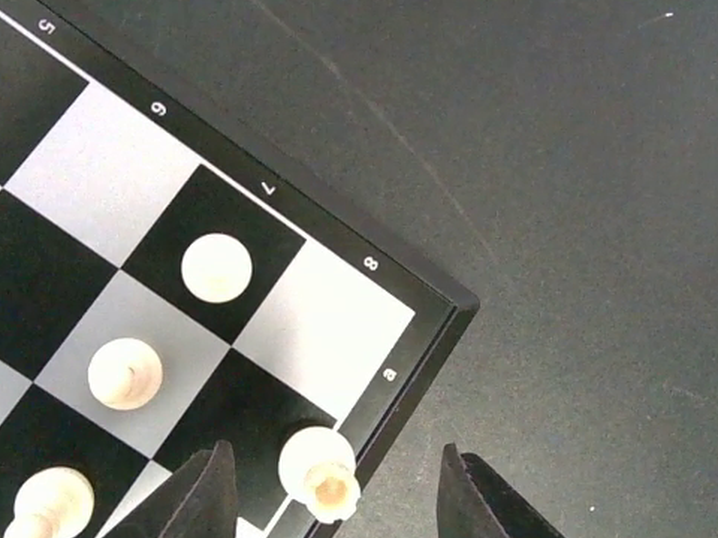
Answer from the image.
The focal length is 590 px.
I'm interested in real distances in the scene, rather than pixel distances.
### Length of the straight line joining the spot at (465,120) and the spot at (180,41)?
8.3cm.

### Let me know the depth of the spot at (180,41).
15.6cm.

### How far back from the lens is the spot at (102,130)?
13.5cm.

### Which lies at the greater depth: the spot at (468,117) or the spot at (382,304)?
The spot at (468,117).

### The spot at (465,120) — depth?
17.3cm.

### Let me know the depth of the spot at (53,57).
13.4cm.

